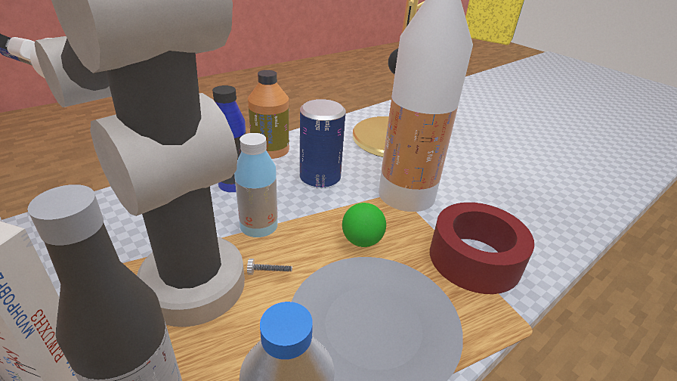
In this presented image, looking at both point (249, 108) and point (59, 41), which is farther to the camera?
point (249, 108)

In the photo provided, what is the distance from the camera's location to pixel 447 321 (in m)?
0.43

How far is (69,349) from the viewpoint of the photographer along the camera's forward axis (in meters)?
0.24

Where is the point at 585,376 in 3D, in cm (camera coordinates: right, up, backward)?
(79.9, -60.3, -133.4)

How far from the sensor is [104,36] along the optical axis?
0.24 meters

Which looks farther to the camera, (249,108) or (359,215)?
(249,108)

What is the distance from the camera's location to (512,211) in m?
0.62

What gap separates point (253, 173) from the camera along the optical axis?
1.589 ft

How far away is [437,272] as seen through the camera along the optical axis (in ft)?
1.66

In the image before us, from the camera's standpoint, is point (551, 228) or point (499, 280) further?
point (551, 228)

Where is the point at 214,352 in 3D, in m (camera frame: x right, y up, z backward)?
(-0.121, -0.158, -0.401)

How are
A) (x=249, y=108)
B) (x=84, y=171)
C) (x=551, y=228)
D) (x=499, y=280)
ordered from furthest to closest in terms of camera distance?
(x=84, y=171) > (x=249, y=108) > (x=551, y=228) > (x=499, y=280)

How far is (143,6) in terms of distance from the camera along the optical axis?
24.7cm

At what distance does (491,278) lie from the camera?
1.531ft

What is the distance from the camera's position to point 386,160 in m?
0.59

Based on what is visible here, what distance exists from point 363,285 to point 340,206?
6.17 inches

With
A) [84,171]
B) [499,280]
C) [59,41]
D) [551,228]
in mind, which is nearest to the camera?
[499,280]

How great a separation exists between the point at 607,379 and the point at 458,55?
53.55 inches

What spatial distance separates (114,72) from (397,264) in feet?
1.15

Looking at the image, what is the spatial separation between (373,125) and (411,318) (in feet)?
1.45

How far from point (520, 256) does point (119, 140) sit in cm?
41.8

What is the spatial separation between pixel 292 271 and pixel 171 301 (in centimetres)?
14.1

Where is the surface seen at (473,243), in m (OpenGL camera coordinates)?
(0.182, -0.071, -0.556)
